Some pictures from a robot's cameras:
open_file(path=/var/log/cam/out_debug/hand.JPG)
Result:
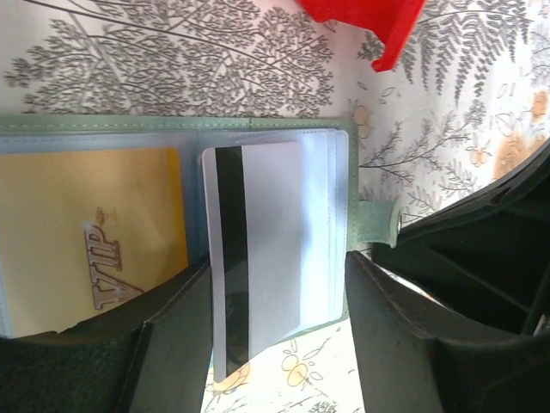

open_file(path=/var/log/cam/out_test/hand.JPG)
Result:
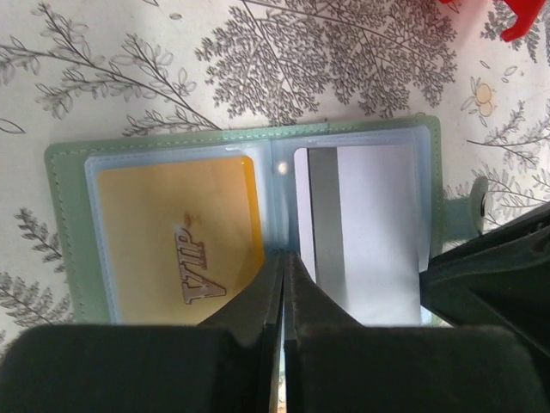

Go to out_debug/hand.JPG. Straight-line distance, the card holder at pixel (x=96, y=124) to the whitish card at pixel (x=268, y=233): 3 in.
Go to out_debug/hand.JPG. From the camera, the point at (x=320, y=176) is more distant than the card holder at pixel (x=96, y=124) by 2 in.
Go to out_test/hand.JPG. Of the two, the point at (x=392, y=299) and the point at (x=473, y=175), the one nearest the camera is the point at (x=392, y=299).
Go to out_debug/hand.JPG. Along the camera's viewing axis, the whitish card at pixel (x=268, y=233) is 6 in out.
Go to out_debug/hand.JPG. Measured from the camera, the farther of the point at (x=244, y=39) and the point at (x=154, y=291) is the point at (x=244, y=39).
